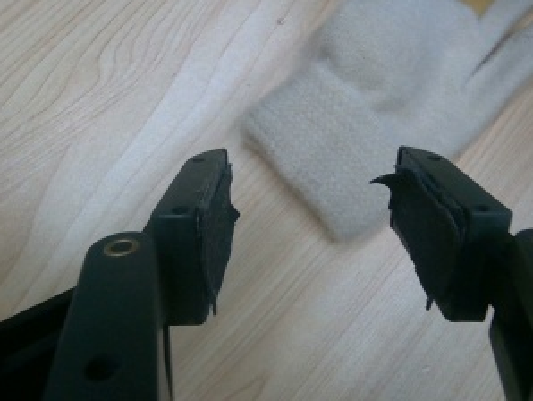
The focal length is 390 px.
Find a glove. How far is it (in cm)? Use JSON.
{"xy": [410, 77], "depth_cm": 18.7}
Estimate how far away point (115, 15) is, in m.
0.197
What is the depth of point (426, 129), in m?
0.196
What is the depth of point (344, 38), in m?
0.175
